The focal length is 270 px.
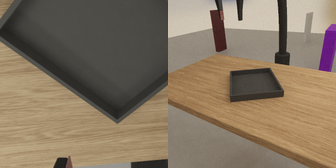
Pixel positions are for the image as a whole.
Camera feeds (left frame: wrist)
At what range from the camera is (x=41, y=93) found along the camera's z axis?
432 mm

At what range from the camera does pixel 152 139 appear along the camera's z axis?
45.6cm

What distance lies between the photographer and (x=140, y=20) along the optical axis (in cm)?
33.4

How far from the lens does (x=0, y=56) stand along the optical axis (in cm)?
40.4

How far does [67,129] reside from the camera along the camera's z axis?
470mm

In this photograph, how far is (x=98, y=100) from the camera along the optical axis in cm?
40.9

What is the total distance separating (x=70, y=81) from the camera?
0.392 meters
